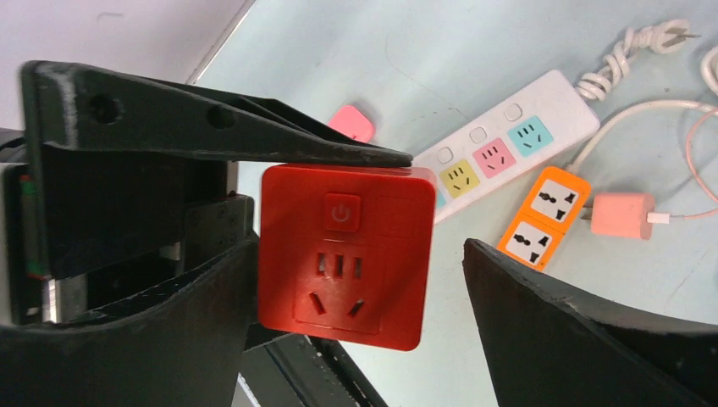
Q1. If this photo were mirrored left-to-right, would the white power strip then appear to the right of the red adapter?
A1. no

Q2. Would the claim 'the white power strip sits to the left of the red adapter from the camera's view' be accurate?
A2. no

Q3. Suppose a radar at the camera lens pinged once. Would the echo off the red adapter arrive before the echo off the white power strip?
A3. yes

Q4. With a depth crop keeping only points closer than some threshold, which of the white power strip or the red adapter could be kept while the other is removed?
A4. the red adapter

